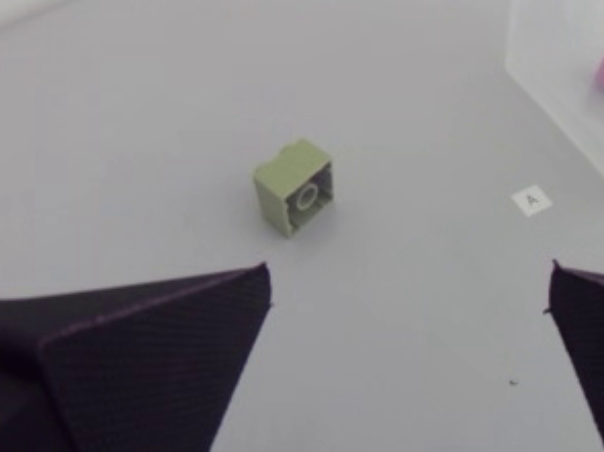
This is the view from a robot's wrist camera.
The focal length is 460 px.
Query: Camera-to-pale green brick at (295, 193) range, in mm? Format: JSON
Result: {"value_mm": 204}
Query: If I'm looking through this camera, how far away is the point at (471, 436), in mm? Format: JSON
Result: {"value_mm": 159}
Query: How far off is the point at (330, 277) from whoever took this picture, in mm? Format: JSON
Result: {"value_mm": 206}
